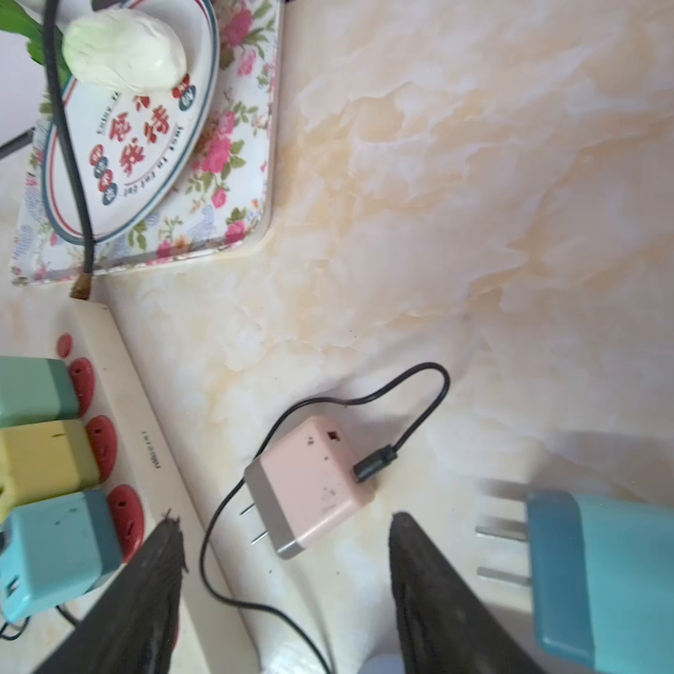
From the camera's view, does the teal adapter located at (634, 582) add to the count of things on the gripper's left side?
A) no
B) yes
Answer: A)
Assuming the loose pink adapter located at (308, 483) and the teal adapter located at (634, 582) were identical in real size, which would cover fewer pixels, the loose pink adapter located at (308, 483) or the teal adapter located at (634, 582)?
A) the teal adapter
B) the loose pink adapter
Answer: B)
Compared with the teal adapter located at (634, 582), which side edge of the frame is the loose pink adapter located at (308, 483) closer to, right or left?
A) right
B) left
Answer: B)
